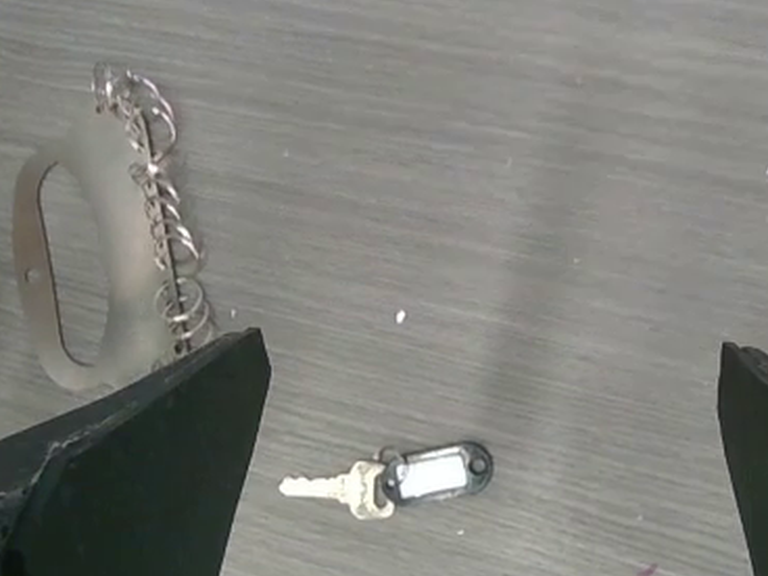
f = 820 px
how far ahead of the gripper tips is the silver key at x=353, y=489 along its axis 7.2 cm.
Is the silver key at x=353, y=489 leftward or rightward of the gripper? Left.
